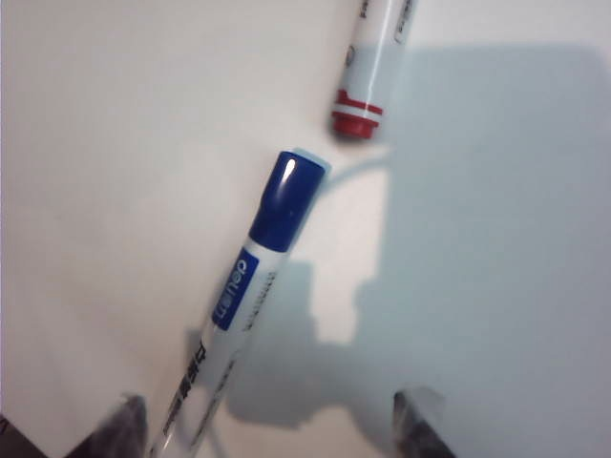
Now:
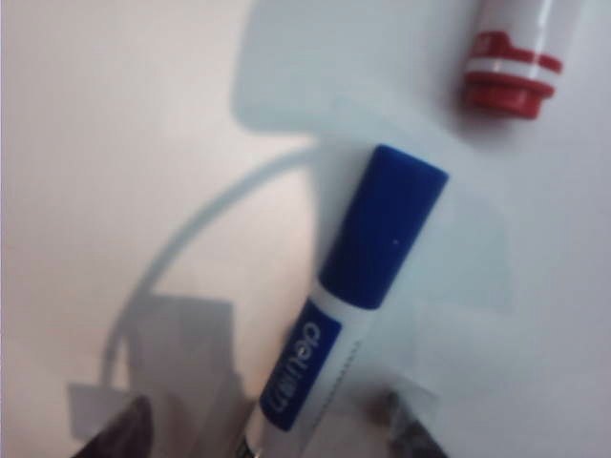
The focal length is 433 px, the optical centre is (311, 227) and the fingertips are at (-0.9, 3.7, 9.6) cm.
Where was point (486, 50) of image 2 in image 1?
[338, 100]
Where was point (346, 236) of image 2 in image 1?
[264, 206]
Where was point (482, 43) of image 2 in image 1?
[338, 96]
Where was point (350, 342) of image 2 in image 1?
[266, 272]
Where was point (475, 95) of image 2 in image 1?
[337, 125]
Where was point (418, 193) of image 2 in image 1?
[305, 179]
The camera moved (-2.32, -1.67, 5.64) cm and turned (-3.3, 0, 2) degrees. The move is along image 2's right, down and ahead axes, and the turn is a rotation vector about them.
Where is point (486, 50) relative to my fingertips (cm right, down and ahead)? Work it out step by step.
Match in image 1: (338, 100)
Lens distortion: small
Without the rotation = (338, 100) rotated by (3.3, 0, -2) degrees = (334, 72)
Parallax in x = 334 - 486 = -152 px
Pixels from centre = 334 - 311 = 23 px
Depth = (focal length * move right - pixels from centre * move ahead) / parallax = (433 * (-2.32) - 23 * 5.64) / (-152) = (-1004.56 - 129.72) / (-152) = -1134.28 / (-152) = 7.5 cm
Right of the camera = (x - centre x) * depth / focal length = (486 - 311) * 7.5 / 433 = 3.0 cm
Down from the camera = (y - centre y) * depth / focal length = (50 - 227) * 7.5 / 433 = -3.1 cm
From the fingertips = (right, down, depth) - fingertips = (3.0, -3.1, 7.5) - (-0.9, 3.7, 9.6) = (3.9, -6.8, -2.1) cm
Would closing now pinch that exact spot? no
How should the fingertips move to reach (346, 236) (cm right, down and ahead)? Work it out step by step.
Match in image 1: (264, 206)
Lens distortion: small
Without the rotation = (264, 206) rotated by (3.3, 0, -2) degrees = (263, 183)
Parallax in x = 263 - 346 = -83 px
Pixels from centre = 263 - 311 = -48 px
Depth = (focal length * move right - pixels from centre * move ahead) / parallax = (433 * (-2.32) - (-48) * 5.64) / (-83) = (-1004.56 - (-270.72)) / (-83) = -733.84 / (-83) = 8.8 cm
Right of the camera = (x - centre x) * depth / focal length = (346 - 311) * 8.8 / 433 = 0.7 cm
Down from the camera = (y - centre y) * depth / focal length = (236 - 227) * 8.8 / 433 = 0.2 cm
From the fingertips = (right, down, depth) - fingertips = (0.7, 0.2, 8.8) - (-0.9, 3.7, 9.6) = (1.6, -3.5, -0.8) cm
Would closing now pinch that exact spot? no
